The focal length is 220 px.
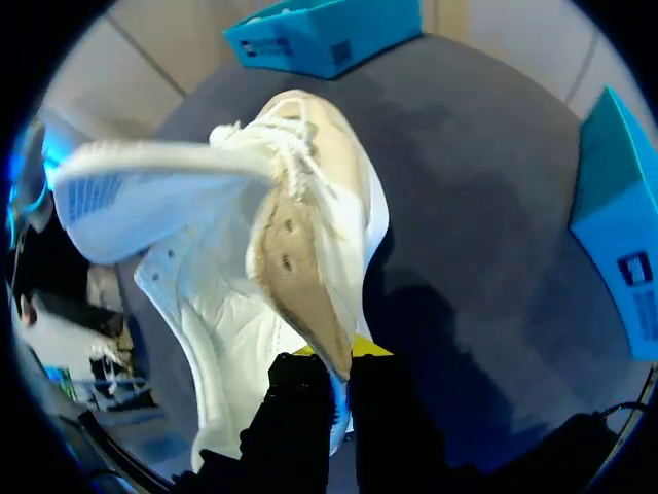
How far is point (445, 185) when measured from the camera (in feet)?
0.651

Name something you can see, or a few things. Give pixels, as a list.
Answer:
- shoe (227, 310)

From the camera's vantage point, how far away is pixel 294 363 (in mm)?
78

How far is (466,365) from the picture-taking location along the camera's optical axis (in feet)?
0.516

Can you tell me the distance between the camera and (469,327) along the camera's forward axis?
0.165 m

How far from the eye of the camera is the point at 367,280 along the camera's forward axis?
197mm

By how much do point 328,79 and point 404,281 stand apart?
33.8cm

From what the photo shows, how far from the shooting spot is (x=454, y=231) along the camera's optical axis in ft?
0.614

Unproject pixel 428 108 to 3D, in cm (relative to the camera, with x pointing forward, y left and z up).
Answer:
(22.4, -11.3, 19.1)

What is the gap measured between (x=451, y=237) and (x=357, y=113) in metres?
0.198

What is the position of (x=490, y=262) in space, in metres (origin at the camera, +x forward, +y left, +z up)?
(0.173, -0.141, -0.009)

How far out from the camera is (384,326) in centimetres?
18.4

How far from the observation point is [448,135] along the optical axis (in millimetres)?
210

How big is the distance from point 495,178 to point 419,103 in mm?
142

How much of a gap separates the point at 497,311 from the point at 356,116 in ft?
0.913

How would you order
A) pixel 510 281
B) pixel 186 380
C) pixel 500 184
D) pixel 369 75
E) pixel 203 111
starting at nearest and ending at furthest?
pixel 510 281
pixel 500 184
pixel 186 380
pixel 369 75
pixel 203 111

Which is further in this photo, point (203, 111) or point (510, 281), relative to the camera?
point (203, 111)

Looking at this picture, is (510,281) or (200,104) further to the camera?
(200,104)
